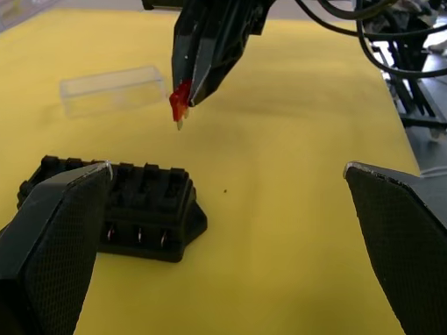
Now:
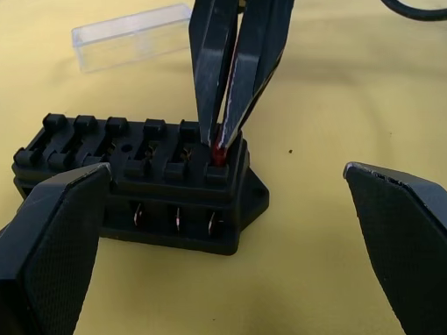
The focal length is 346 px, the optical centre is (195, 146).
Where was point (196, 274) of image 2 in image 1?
[151, 276]
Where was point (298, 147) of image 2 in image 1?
[232, 188]
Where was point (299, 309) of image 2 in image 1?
[219, 299]
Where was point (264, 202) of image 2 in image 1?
[203, 225]
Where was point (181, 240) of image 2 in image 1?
[142, 251]
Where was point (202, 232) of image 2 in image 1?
[157, 245]
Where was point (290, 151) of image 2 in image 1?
[225, 190]
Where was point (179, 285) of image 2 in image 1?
[137, 283]
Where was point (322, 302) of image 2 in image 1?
[235, 294]
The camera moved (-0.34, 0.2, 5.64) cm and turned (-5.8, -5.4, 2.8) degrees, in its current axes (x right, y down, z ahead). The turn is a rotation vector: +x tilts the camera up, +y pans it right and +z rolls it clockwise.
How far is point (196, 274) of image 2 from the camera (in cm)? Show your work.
Same point in image 1: (151, 276)
Lens distortion: small
Corrected for the turn = (151, 276) rotated by (5.8, 5.4, -2.8) degrees = (190, 238)
Disparity in y = 238 − 274 = -36 px
Pixels from centre = 238 − 146 = 92 px
Depth = (focal length × move down − pixels from centre × move ahead) ÷ disparity = (346 × 0.2 − 92 × 5.64) ÷ (-36) = (69.2 − 518.88) ÷ (-36) = -449.68 ÷ (-36) = 12.5 cm
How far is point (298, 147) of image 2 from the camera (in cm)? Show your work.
Same point in image 1: (232, 188)
Lens distortion: small
Corrected for the turn = (232, 188) rotated by (5.8, 5.4, -2.8) degrees = (266, 150)
Disparity in x = 266 − 298 = -32 px
Pixels from centre = 266 − 195 = 71 px
Depth = (focal length × move right − pixels from centre × move ahead) ÷ disparity = (346 × (-0.34) − 71 × 5.64) ÷ (-32) = (-117.64 − 400.44) ÷ (-32) = -518.08 ÷ (-32) = 16.2 cm
